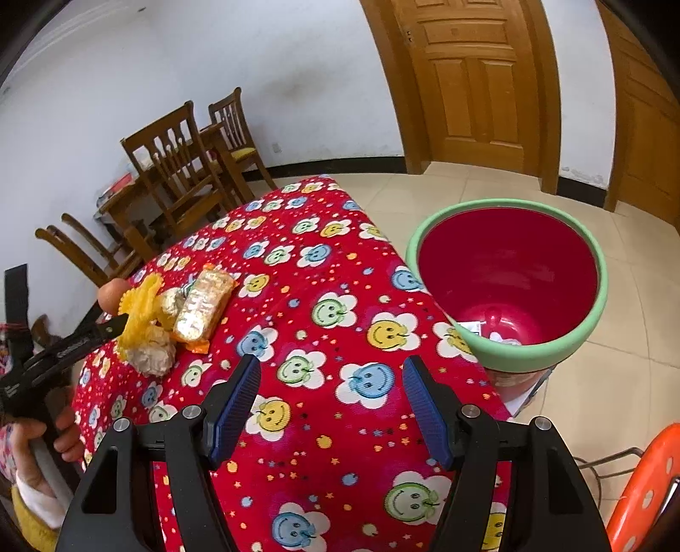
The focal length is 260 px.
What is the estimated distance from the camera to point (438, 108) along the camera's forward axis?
4.211 ft

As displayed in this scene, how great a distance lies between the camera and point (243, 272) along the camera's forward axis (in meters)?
0.308

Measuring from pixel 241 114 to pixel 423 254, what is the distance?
69.65 inches

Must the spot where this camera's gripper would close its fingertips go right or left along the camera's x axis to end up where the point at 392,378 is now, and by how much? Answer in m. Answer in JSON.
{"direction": "right", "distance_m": 0.038}

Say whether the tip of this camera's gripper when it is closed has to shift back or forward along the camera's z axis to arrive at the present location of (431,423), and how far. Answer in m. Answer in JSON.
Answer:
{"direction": "back", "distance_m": 0.054}

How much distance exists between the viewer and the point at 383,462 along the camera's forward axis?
0.129 meters

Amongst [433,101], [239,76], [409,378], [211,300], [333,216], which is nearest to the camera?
[409,378]

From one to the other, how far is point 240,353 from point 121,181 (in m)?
1.608

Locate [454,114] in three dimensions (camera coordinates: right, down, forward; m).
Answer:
(0.762, -1.115, 1.262)

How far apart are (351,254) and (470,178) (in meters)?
1.512

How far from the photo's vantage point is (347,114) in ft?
4.744

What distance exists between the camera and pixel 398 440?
0.135m

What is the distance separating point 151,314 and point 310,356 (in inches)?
6.28

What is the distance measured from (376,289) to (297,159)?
6.857 ft

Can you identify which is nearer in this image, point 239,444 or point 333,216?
point 239,444

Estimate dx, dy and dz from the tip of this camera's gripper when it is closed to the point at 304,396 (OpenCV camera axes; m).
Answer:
(-0.022, 0.038, 0.045)

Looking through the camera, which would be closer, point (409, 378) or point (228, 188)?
point (409, 378)

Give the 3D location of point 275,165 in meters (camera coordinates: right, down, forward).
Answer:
(-0.526, -1.125, 2.131)

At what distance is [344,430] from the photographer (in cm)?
15.0

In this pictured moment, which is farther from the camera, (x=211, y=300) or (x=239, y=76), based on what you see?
(x=239, y=76)

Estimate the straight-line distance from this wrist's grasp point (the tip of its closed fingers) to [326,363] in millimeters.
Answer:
62

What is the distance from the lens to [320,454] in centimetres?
14.3

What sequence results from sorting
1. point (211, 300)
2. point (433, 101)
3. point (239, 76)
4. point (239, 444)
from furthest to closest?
1. point (239, 76)
2. point (433, 101)
3. point (211, 300)
4. point (239, 444)

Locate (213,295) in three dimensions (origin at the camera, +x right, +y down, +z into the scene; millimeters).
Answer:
(-127, 5, 256)

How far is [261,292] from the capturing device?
0.268 meters

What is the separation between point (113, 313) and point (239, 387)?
462mm

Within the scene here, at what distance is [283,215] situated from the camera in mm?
382
